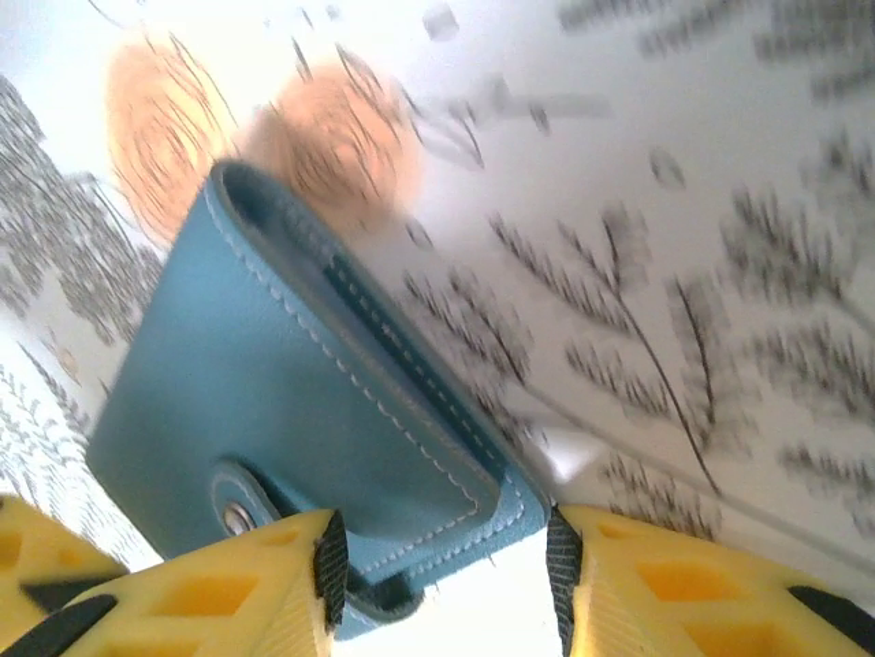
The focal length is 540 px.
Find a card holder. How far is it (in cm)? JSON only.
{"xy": [278, 390], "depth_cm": 9.0}
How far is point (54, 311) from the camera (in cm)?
15.5
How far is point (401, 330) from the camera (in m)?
0.086
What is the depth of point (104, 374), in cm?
15.4
